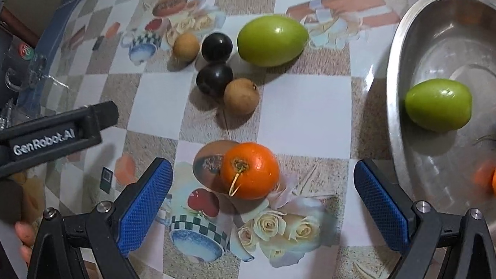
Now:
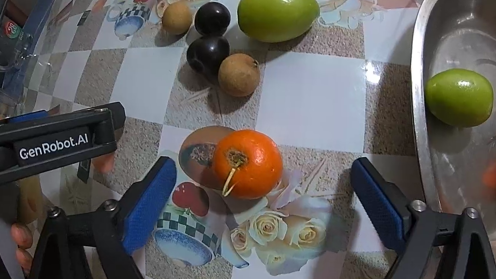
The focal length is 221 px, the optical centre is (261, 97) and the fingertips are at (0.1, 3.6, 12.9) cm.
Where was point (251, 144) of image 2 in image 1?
[252, 154]
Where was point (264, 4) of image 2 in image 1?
[260, 35]
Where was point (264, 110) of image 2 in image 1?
[263, 126]
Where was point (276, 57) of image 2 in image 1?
[272, 79]
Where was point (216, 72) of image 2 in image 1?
[222, 94]
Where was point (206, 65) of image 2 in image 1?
[213, 88]
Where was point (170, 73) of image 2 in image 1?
[183, 95]
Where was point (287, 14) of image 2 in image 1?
[280, 43]
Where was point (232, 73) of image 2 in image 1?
[235, 95]
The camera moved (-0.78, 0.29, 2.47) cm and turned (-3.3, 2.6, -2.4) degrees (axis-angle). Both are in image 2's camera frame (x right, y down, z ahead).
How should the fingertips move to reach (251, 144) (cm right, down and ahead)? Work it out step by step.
In image 1: (252, 154)
Lens distortion: small
With the camera's turn undone = (252, 154) rotated by (3.3, -2.6, 2.4) degrees = (240, 140)
Disparity in x = 240 − 251 = -11 px
Pixels from centre = 240 − 261 = -21 px
Depth = (focal length × move right − pixels from centre × move ahead) / disparity = (221 × (-0.78) − (-21) × 2.47) / (-11) = (-172.38 − (-51.87)) / (-11) = -120.51 / (-11) = 11.0 cm
Right of the camera = (x − centre x) × depth / focal length = (251 − 261) × 11.0 / 221 = -0.5 cm
Down from the camera = (y − centre y) × depth / focal length = (144 − 97) × 11.0 / 221 = 2.3 cm
Offset = (right, down, depth) − fingertips = (-0.5, 2.3, 11.0) − (0.1, 3.6, 12.9) = (-0.6, -1.3, -1.9) cm
Between the fingers? maybe
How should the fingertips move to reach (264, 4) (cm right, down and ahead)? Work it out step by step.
In image 1: (260, 35)
Lens distortion: too large to triangulate
Depth by eye ≈ 12.1 cm
Right of the camera ≈ 0.2 cm
Down from the camera ≈ -5.4 cm
Offset = (right, down, depth) − fingertips = (0.2, -5.4, 12.1) − (0.1, 3.6, 12.9) = (0.1, -9.0, -0.8) cm
Between the fingers? no
